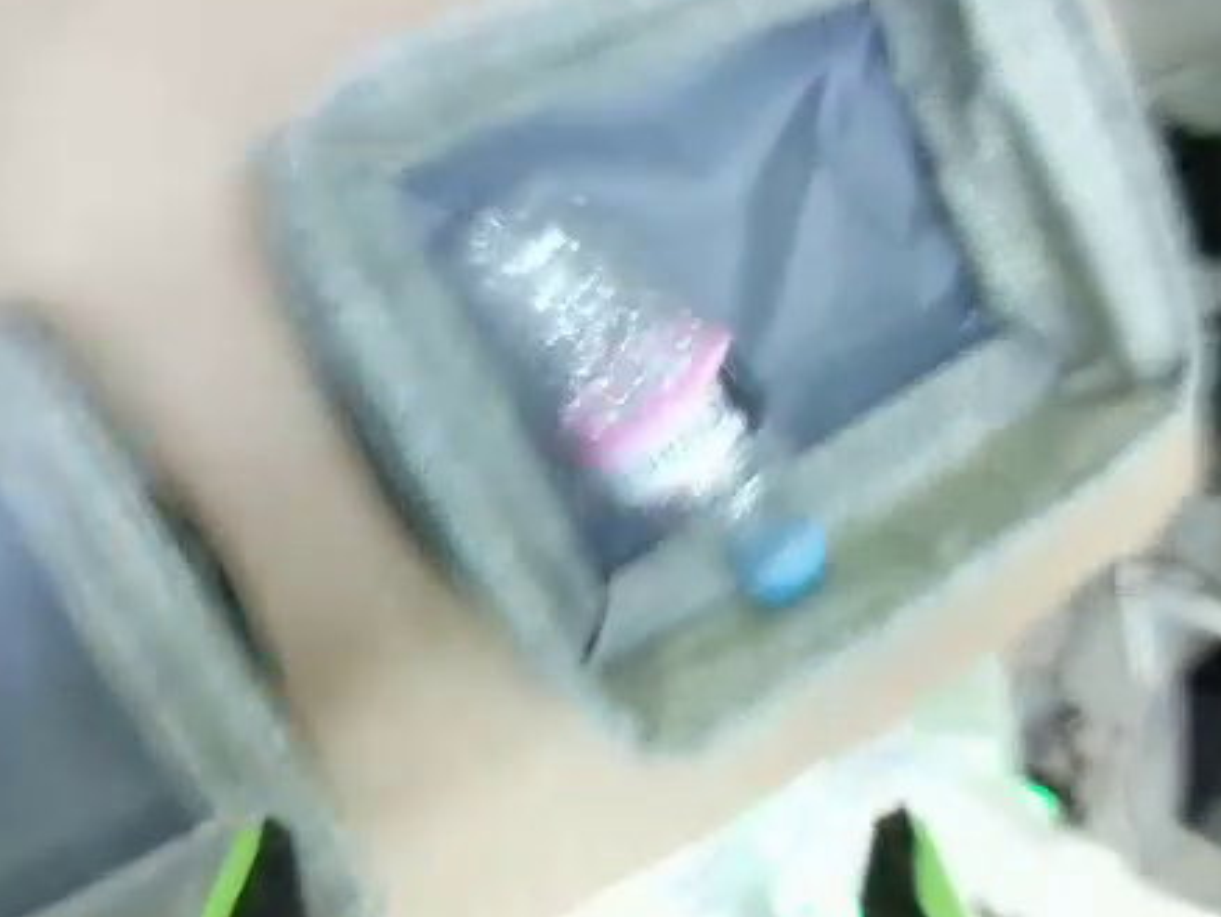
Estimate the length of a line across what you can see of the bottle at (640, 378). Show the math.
Actual span ≈ 16.5 cm
Endpoints: (527, 199), (784, 604)
Apparent span = √((784 − 527)² + (604 − 199)²) = 480 px
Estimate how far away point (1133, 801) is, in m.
1.88
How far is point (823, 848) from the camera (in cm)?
59.1
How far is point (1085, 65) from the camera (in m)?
0.29
